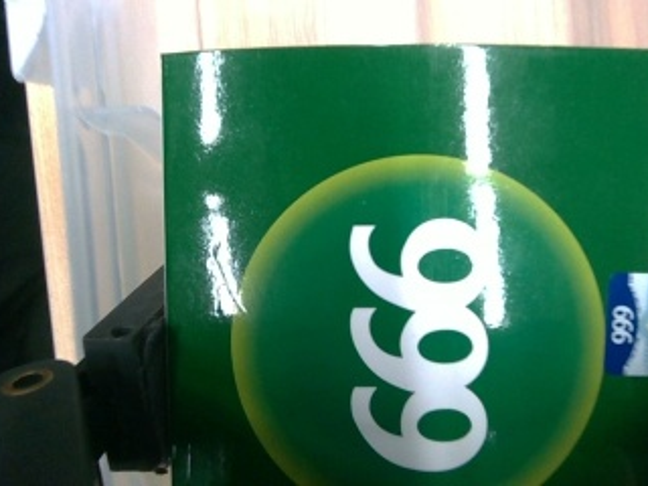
[INFO] distance camera to pixel (49, 227): 0.18 meters
[INFO] pixel (27, 116) distance to camera: 0.22 meters
[INFO] depth of pixel (203, 408): 0.07 meters
